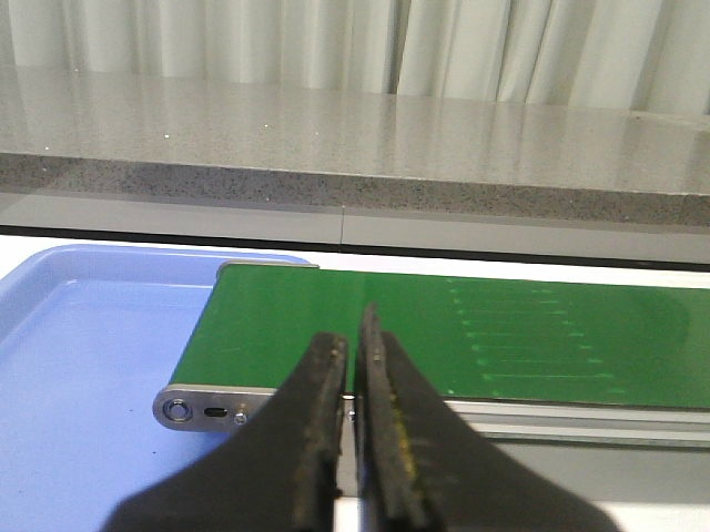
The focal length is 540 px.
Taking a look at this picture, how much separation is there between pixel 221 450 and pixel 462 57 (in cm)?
111.2

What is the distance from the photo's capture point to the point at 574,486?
33.7 centimetres

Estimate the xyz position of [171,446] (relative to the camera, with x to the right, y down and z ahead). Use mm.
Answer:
(-116, 129, 346)

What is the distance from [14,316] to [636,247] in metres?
0.635

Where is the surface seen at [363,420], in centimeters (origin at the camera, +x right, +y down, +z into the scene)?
(0.1, 3.3, 10.0)

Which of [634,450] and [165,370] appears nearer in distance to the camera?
[634,450]

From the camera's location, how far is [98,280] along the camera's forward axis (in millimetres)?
525

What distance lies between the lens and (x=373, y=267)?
603mm

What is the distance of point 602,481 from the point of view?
340 mm

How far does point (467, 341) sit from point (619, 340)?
0.344ft

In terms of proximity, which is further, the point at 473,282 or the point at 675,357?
the point at 473,282

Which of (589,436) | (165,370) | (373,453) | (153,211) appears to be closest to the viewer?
(373,453)

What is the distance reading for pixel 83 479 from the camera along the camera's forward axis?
1.053 ft

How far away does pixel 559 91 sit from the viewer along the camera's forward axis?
1.152 meters

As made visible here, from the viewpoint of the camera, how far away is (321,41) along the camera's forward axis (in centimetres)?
106.2

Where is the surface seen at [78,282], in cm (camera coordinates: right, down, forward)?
(-26.4, 3.9, 52.1)

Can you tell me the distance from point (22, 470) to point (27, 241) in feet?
1.160

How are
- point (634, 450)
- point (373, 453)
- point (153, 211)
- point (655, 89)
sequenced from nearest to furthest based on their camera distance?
point (373, 453) < point (634, 450) < point (153, 211) < point (655, 89)

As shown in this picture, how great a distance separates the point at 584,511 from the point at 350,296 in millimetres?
344

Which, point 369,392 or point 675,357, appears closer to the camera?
point 369,392

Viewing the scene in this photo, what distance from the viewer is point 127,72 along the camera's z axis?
3.586 feet

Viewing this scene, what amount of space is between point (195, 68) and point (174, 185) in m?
0.586

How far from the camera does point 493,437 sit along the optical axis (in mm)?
310
